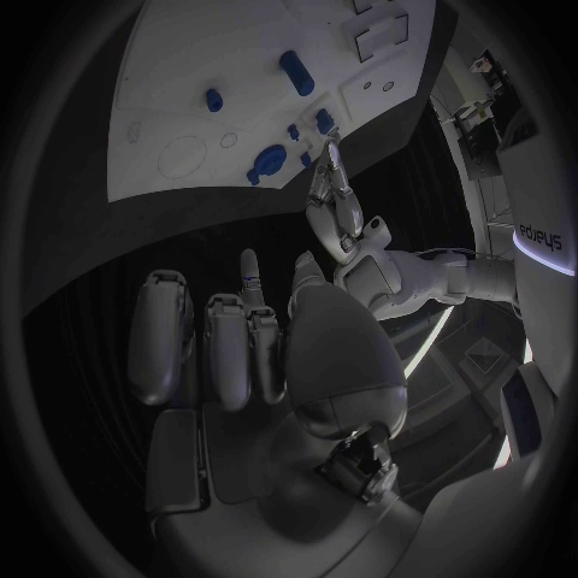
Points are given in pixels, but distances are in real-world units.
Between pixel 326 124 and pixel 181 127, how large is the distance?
0.19 m

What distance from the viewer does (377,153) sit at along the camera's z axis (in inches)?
18.39

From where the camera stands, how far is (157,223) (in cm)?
22.7

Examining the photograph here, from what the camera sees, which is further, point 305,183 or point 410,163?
point 410,163

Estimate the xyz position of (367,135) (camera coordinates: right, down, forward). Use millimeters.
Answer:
(214, -318, 314)

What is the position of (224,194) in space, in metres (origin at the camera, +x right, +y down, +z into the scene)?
(-0.123, -0.153, 0.291)

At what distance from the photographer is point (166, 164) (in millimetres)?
139

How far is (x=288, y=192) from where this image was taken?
1.562 feet

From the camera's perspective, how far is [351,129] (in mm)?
264

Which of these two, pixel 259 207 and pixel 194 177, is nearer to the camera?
pixel 194 177

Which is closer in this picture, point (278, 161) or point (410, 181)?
point (278, 161)

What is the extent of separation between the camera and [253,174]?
10.33 inches

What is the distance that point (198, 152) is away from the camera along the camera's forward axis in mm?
156

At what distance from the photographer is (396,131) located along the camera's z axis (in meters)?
0.33

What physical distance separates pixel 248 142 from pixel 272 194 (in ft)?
0.80

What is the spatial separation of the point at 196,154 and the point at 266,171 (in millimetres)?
133

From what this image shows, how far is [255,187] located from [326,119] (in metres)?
0.20
